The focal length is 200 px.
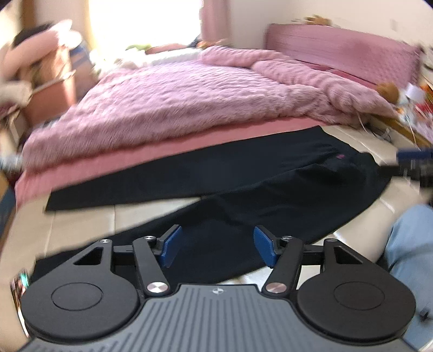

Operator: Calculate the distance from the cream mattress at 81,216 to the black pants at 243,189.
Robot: 388 mm.
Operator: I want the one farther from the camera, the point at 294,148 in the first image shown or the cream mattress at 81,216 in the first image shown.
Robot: The point at 294,148 in the first image shown.
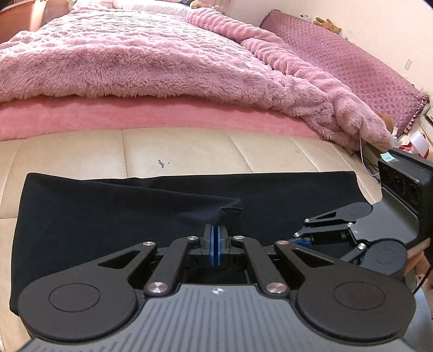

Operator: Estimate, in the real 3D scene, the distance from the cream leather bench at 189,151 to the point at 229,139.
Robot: 95 mm.
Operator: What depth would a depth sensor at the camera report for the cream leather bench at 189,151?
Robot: 320 mm.
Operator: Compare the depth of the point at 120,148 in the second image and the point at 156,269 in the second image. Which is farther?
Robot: The point at 120,148 in the second image.
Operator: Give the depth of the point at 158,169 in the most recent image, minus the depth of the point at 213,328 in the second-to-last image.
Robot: 232 mm.
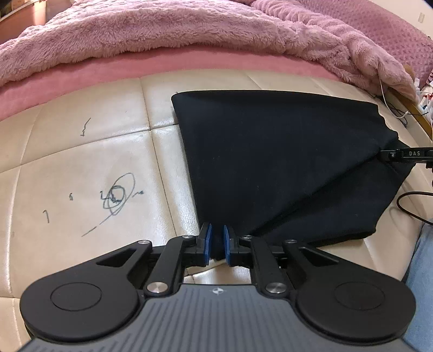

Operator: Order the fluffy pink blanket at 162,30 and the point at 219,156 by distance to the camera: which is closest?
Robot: The point at 219,156.
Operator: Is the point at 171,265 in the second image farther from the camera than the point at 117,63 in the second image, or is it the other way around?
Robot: The point at 117,63 in the second image.
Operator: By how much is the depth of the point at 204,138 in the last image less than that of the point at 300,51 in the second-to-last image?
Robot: 1261 mm.
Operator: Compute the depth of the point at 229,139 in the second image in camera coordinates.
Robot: 377 mm.
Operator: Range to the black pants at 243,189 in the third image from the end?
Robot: 403 mm.
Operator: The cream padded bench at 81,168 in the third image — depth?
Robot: 179 mm.
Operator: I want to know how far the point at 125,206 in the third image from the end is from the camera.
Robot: 415 mm.
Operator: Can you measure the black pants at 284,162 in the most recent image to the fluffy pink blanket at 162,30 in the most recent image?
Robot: 374 mm.
